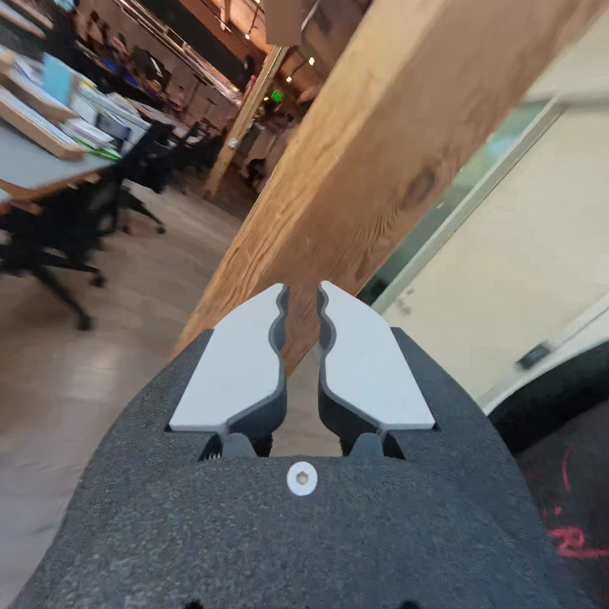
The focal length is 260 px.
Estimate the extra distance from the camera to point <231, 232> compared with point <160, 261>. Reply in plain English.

It's 1.85 m deeper.

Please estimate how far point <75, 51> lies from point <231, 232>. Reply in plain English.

My estimate is 2.73 m.

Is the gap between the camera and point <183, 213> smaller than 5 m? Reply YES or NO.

YES.

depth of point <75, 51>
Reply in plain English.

Around 3.12 m.

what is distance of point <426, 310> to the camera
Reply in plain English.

That's 1.68 m.

